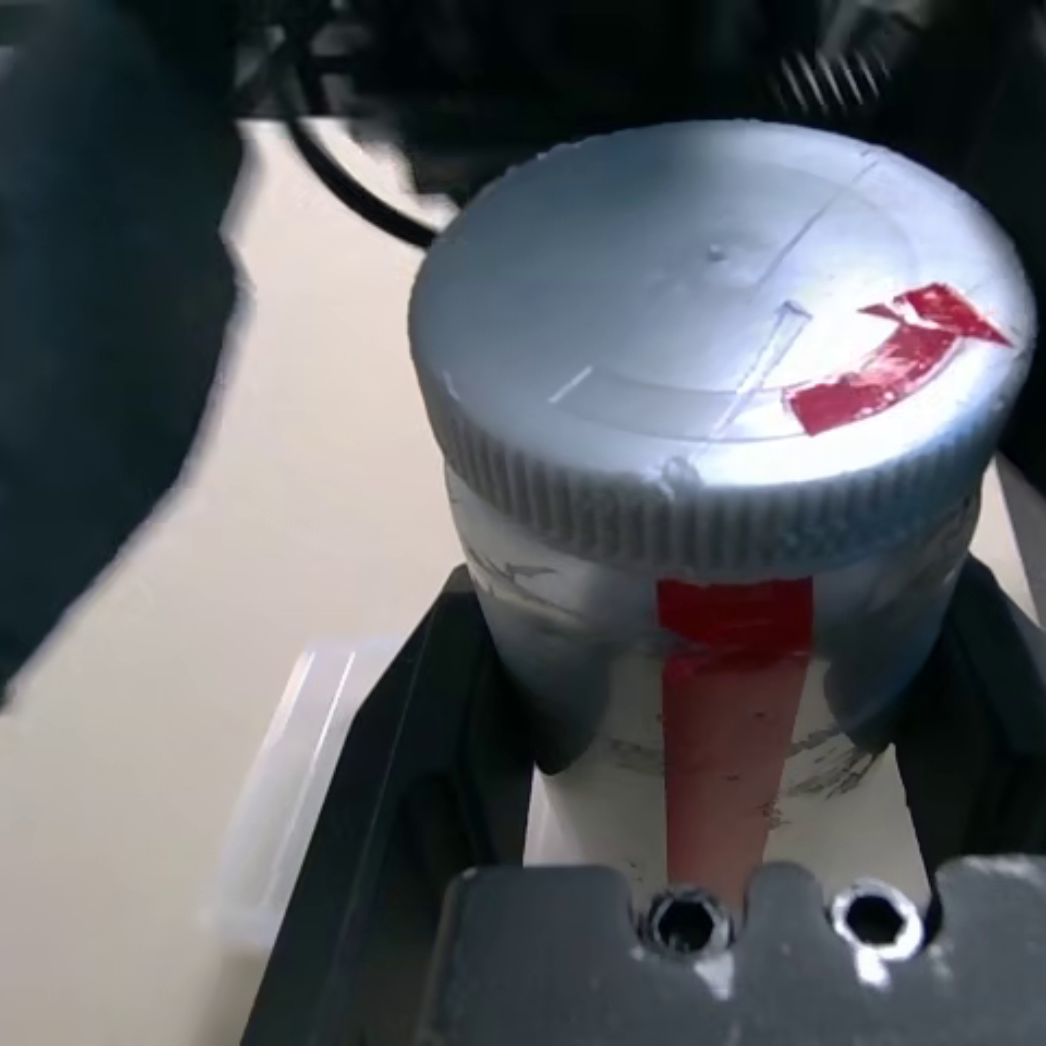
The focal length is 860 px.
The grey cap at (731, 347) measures two inches across.
